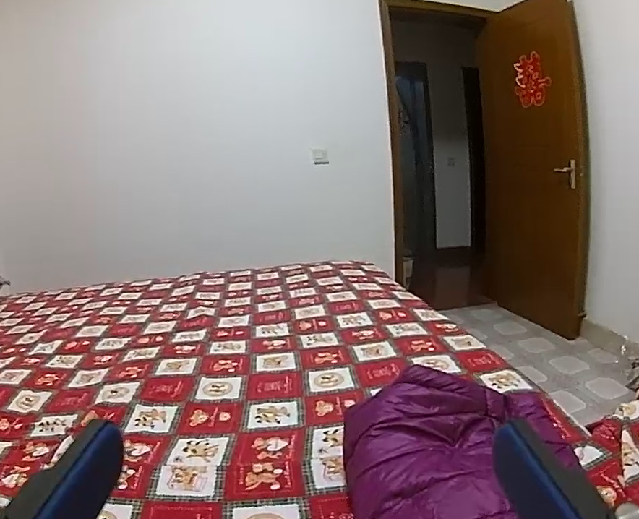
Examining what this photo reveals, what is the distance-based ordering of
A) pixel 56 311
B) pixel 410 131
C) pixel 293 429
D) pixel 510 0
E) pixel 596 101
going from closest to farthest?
pixel 293 429 < pixel 56 311 < pixel 596 101 < pixel 510 0 < pixel 410 131

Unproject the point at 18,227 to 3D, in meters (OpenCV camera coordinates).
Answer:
(-1.696, -0.219, 2.090)

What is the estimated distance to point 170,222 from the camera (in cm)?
230.9

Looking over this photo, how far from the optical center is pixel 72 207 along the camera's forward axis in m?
2.16

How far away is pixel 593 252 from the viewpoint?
2.09 meters

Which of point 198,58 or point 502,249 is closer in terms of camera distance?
point 198,58

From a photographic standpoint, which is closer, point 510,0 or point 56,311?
point 56,311

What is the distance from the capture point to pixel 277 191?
2.42 meters

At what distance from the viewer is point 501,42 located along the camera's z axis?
246.4cm

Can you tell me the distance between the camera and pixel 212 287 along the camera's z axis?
54.78 inches

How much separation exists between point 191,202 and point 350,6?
1.49 m

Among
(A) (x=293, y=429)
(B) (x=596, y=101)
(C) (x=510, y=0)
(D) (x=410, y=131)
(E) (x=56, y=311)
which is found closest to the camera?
(A) (x=293, y=429)

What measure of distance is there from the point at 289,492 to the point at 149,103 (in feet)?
7.38

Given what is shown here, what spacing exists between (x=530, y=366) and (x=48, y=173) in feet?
8.87

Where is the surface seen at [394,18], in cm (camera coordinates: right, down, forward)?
(50.0, -161.1, 261.3)

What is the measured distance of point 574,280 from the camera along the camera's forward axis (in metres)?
2.15

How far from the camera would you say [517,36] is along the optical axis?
230.2 centimetres

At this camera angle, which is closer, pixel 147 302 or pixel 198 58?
pixel 147 302

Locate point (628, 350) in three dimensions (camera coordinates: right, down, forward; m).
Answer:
(1.501, 0.401, 1.733)

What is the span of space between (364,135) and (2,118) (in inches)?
83.38

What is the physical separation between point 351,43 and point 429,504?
253.7 cm

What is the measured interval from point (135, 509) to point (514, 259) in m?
2.75

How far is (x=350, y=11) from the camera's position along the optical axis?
234.8cm
